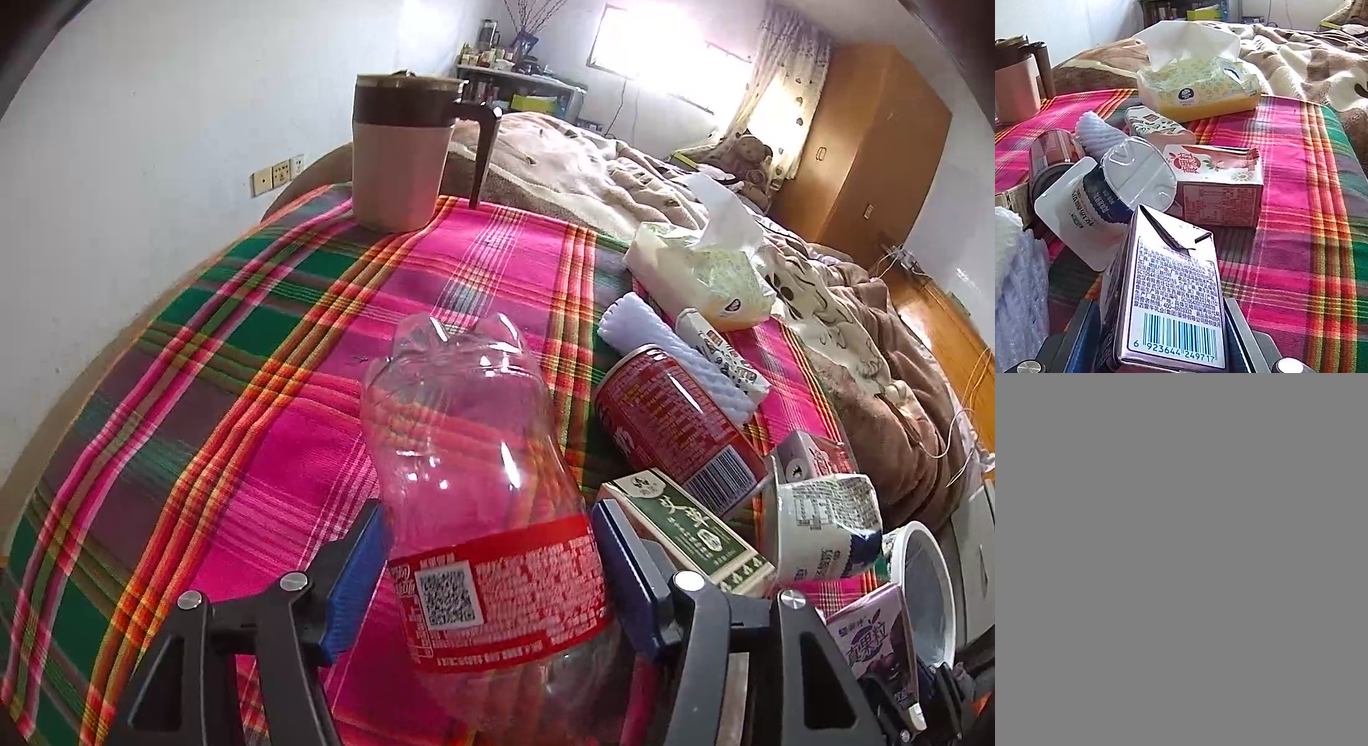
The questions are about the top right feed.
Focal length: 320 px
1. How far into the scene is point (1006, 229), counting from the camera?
Around 13.9 centimeters.
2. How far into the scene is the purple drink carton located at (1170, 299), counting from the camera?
Around 9.6 centimeters.
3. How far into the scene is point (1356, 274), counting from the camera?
Around 17.2 centimeters.
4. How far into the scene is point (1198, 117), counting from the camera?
Around 36.4 centimeters.
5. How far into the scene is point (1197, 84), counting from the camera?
Around 34.3 centimeters.
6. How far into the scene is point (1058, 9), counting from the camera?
Around 151.4 centimeters.
